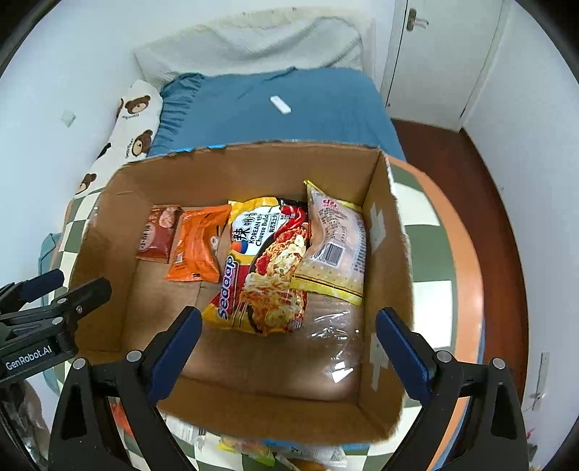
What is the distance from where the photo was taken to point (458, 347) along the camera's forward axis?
17.2 cm

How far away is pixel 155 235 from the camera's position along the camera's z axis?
285 mm

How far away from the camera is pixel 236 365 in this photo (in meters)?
0.22

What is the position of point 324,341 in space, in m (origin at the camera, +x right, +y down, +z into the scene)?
(0.040, 0.103, 0.222)

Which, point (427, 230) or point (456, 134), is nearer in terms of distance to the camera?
point (427, 230)

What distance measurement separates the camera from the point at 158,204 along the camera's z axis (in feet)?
1.02

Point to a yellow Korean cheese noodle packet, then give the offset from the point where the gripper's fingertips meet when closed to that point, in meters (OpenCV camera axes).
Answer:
[264, 264], offset (-0.023, -0.017, 0.097)

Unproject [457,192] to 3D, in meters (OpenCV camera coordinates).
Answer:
(1.197, -0.367, 1.192)

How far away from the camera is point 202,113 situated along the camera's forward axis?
0.95 m

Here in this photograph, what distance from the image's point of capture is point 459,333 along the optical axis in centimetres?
17.8

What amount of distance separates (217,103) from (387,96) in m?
1.24

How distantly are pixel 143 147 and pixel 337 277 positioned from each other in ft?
3.69

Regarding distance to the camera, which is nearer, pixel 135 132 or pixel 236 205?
pixel 236 205

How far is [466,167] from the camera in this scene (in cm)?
127.4

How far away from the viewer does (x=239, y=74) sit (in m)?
1.06

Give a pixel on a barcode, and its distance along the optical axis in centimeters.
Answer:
(336, 246), 20.7 centimeters

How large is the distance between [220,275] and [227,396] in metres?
0.14

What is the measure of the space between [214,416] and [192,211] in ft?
0.86

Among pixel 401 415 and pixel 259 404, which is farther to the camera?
pixel 259 404
